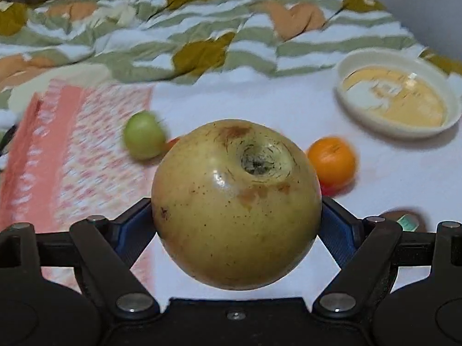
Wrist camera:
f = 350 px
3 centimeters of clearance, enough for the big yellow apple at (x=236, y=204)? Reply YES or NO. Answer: NO
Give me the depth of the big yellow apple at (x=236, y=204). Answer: ~11.0 centimeters
